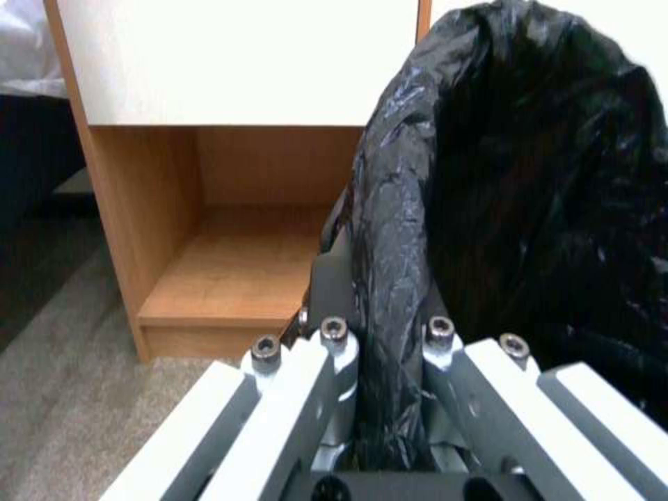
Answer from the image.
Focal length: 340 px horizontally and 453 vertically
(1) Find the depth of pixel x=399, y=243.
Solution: 9.7 cm
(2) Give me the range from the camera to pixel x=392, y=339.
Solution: 8.8 cm
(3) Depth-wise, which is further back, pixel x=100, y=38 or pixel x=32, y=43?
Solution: pixel x=32, y=43
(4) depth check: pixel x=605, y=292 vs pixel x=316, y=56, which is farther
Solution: pixel x=316, y=56
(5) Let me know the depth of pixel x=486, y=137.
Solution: 16.4 cm
